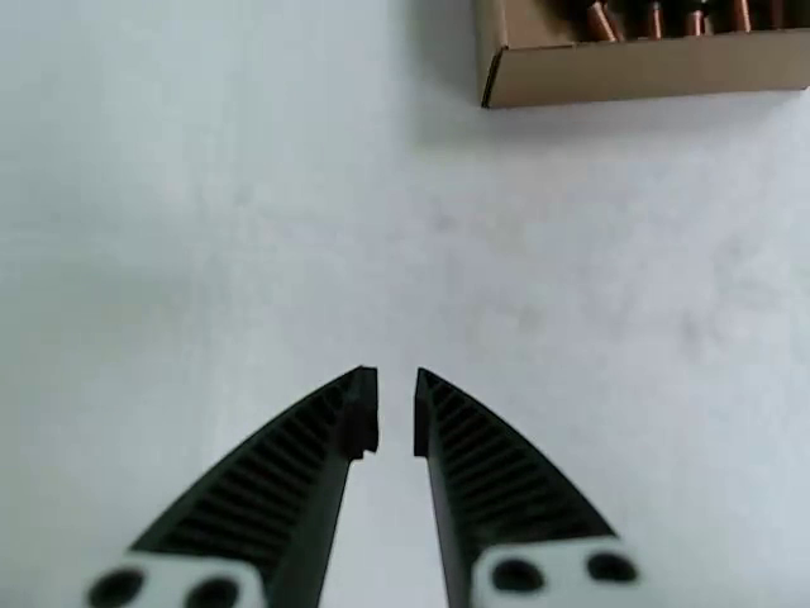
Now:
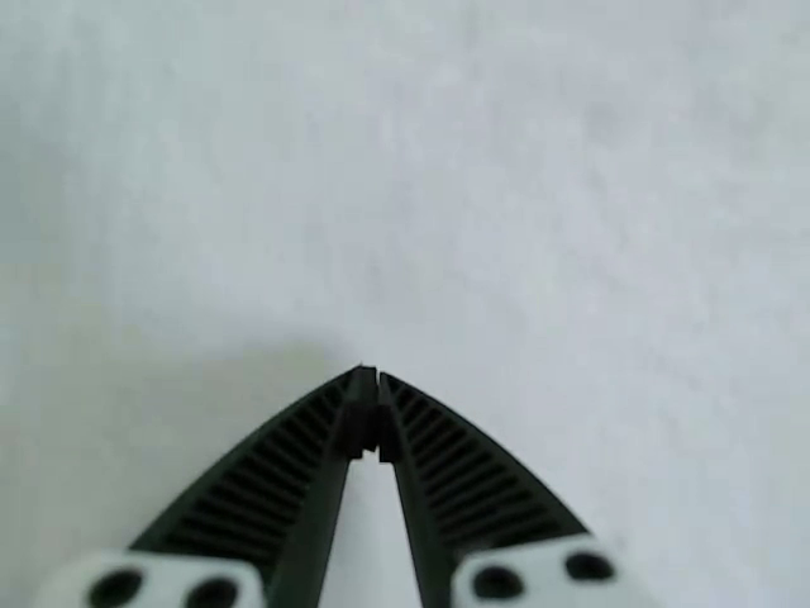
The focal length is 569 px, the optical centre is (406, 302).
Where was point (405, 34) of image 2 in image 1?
[410, 269]
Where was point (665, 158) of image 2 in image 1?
[565, 346]
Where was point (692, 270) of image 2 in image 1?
[581, 415]
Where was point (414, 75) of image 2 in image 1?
[416, 295]
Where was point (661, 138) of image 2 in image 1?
[563, 334]
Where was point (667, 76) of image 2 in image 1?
[567, 294]
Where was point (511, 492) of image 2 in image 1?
on the gripper
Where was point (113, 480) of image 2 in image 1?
hidden
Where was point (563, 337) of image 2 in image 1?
hidden
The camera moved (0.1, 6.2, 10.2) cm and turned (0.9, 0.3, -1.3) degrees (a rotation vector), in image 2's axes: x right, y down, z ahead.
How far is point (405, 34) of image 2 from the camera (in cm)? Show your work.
Match in image 1: (410, 269)
Lens distortion: small
Corrected for the turn = (410, 269) rotated by (-0.9, -0.3, 1.3) degrees = (408, 278)
Shift in y = 278 - 34 = 244 px
Pixels from centre = 278 - 302 = -24 px
Depth = (focal length * move down - pixels from centre * move ahead) / shift = (569 * 6.2 - (-24) * 10.2) / 244 = (3527.8 - (-244.8)) / 244 = 3772.6 / 244 = 15.5 cm
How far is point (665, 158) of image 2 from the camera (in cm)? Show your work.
Match in image 1: (565, 346)
Lens distortion: small
Corrected for the turn = (565, 346) rotated by (-0.9, -0.3, 1.3) degrees = (561, 358)
Shift in y = 358 - 158 = 200 px
Pixels from centre = 358 - 302 = 56 px
Depth = (focal length * move down - pixels from centre * move ahead) / shift = (569 * 6.2 - 56 * 10.2) / 200 = (3527.8 - 571.2) / 200 = 2956.6 / 200 = 14.8 cm
